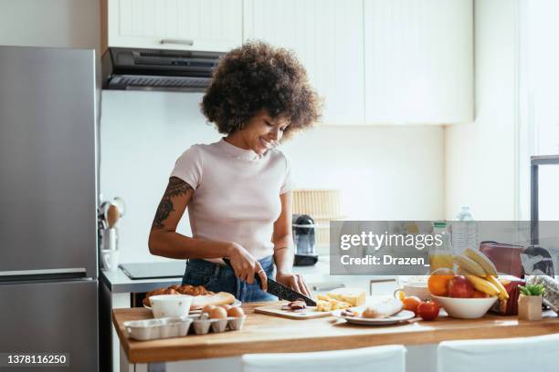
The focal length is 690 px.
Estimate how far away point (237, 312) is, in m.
1.526
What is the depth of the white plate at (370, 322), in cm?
155.9
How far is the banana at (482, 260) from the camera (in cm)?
170.5
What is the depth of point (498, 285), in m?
1.676
